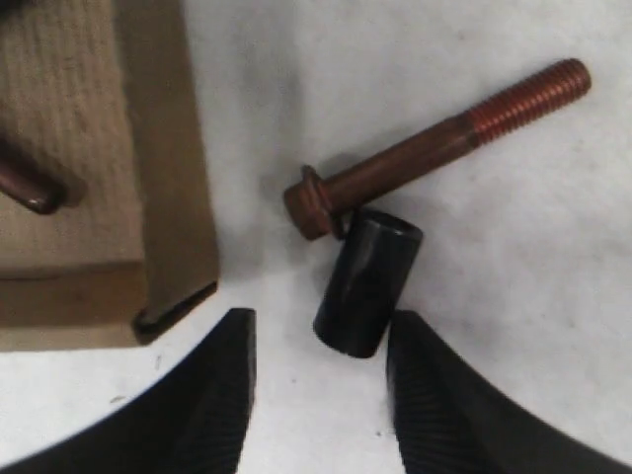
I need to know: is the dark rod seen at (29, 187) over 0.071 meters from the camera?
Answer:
Yes.
